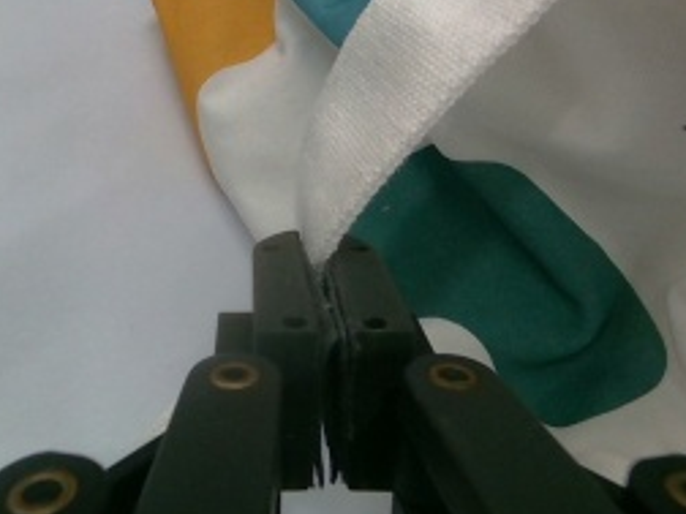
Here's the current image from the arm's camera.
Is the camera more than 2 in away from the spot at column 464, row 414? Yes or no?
yes
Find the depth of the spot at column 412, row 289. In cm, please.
approx. 20.3 cm
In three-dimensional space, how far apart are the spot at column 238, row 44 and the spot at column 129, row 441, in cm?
approx. 14.2 cm
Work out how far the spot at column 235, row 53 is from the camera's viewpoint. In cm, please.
approx. 21.0 cm
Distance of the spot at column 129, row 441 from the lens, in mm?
approx. 176 mm
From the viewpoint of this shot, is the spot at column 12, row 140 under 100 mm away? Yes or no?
no
